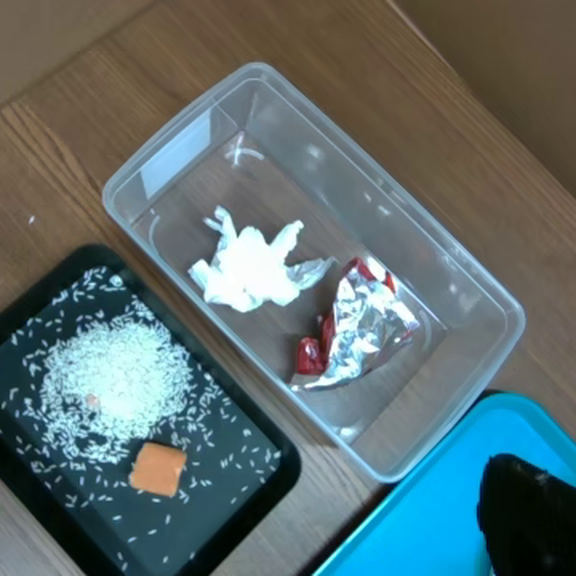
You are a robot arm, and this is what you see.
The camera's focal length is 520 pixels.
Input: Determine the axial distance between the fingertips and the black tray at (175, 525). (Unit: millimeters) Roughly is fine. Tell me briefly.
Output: 240 mm from the fingertips.
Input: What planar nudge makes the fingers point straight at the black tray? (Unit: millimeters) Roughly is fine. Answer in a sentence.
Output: The offset is 51 mm left and 306 mm down.
